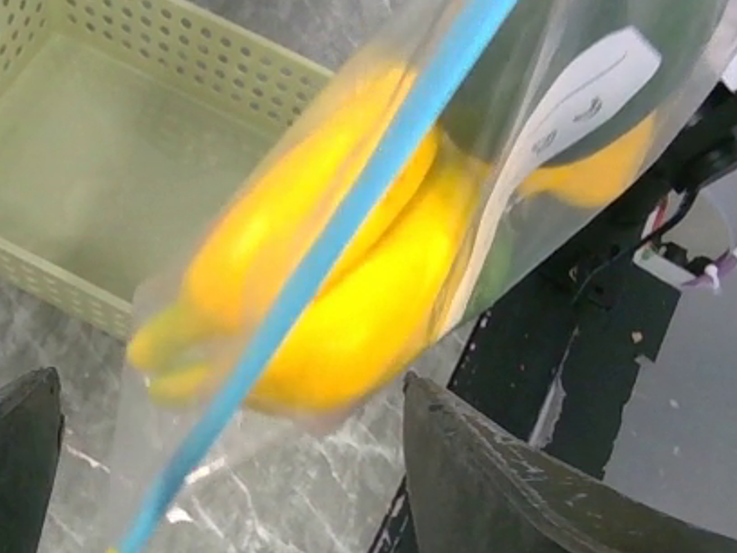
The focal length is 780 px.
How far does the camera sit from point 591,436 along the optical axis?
1.776 feet

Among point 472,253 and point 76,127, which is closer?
point 472,253

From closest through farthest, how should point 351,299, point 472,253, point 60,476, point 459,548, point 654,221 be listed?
point 459,548, point 351,299, point 472,253, point 60,476, point 654,221

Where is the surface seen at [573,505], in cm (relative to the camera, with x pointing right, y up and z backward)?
(2.2, -2.5, -8.8)

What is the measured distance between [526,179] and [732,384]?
1.359ft

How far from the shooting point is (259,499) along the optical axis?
0.468m

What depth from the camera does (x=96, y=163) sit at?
530 mm

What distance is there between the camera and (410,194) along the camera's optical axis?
0.234 meters

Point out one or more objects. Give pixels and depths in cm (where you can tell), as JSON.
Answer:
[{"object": "zipper", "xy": [347, 221]}, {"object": "bag", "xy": [483, 131], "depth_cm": 22.4}]

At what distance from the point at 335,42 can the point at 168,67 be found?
14.4 cm

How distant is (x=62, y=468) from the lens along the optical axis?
441 mm

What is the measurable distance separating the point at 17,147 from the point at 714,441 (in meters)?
0.524

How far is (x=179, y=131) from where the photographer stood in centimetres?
55.9

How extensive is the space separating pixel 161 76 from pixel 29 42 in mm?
96

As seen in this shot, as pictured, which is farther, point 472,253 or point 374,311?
point 472,253

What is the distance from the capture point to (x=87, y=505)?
0.438 metres

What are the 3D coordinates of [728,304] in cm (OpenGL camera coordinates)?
(26.5, -2.2, -62.1)

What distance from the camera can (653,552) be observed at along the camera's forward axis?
72mm
